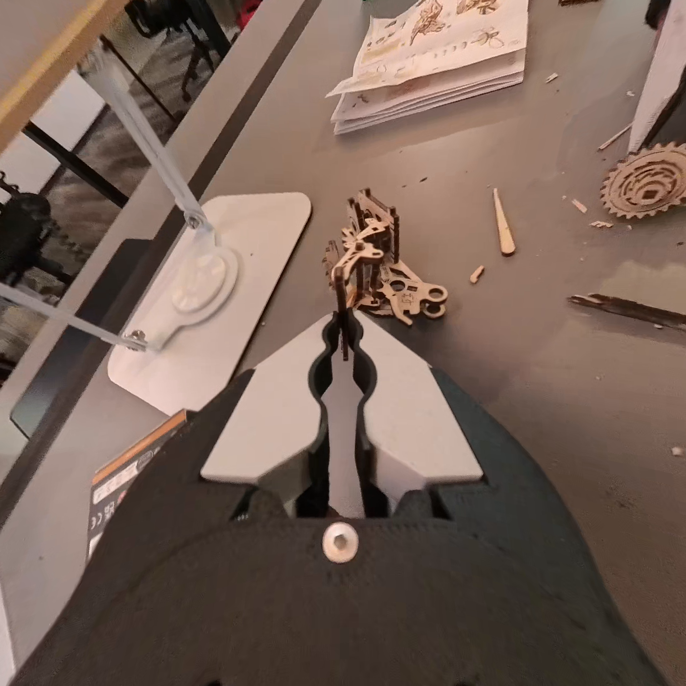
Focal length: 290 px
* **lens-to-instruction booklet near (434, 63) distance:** 24.3 cm
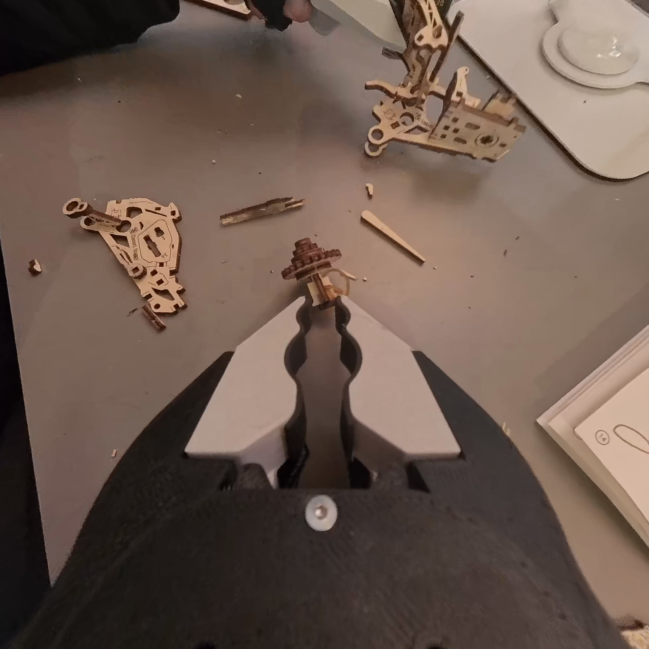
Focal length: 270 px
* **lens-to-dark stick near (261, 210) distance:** 18.1 cm
